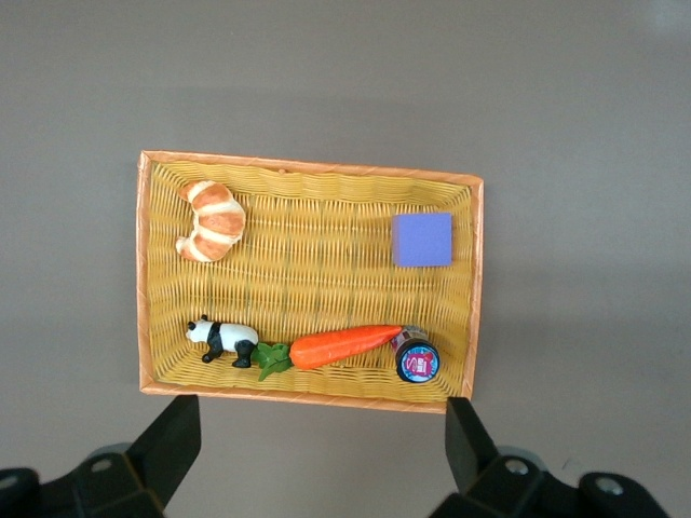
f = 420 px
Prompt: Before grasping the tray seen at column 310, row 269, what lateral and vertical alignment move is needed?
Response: Left 4.0 centimetres / up 2.2 centimetres

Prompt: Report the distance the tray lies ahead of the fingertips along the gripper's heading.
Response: Around 37.9 centimetres

